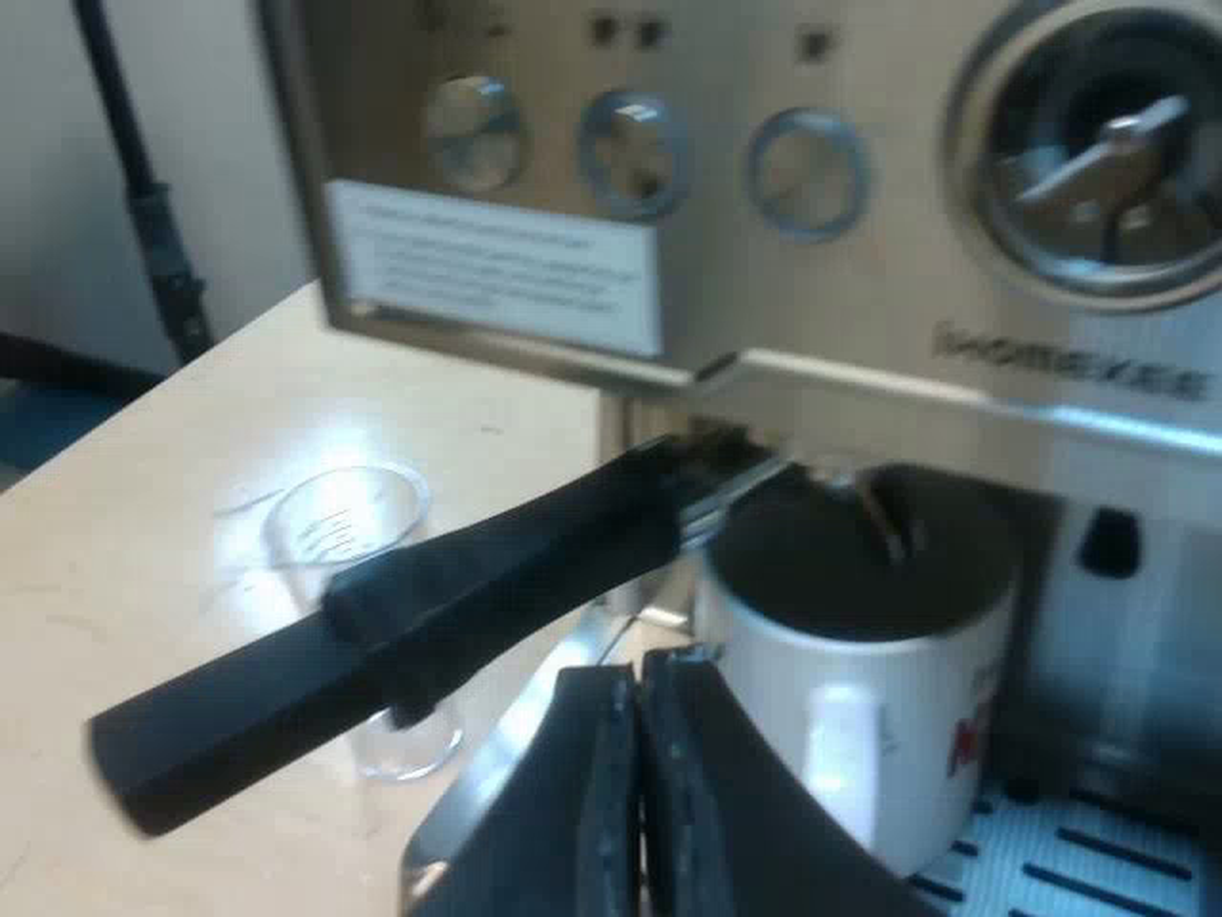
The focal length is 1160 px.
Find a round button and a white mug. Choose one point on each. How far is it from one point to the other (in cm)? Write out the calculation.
Round button: pixel (808, 180), depth ≈ 18.1 cm
White mug: pixel (875, 721), depth ≈ 26.9 cm
Difference in the image plane ≈ 10.6 cm
Depth difference = 26.9 - 18.1 = 8.8 cm
Total distance = √(difference in the image plane² + depth difference²) = √(10.6² + 8.8²) = 13.8 cm
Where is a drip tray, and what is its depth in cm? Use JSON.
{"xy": [1072, 854], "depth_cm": 33.0}
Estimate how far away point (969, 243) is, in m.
0.175
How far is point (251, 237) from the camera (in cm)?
145.8
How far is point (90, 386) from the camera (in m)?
1.863
